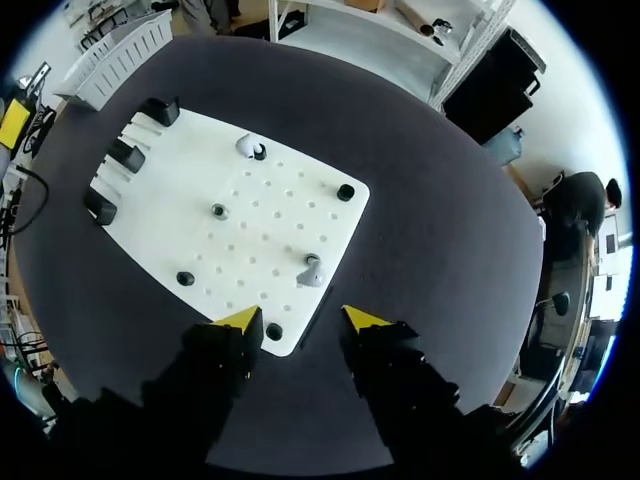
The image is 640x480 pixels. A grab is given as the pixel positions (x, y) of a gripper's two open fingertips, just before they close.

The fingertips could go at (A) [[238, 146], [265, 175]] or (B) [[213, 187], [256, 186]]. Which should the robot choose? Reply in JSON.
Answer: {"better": "A", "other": "misses"}

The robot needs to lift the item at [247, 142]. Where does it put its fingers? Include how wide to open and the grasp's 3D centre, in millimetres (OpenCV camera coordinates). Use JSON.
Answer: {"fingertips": [[221, 151], [285, 166]], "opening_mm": 59, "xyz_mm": [-46, -63, 164]}

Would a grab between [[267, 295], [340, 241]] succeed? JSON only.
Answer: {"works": true}

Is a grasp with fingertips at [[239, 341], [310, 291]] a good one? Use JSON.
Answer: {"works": false, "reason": "finger_hits_object"}

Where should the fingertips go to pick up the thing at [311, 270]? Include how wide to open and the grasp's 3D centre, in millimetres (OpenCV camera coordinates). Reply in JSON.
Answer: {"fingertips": [[282, 265], [333, 272]], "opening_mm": 38, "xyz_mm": [0, 26, 152]}

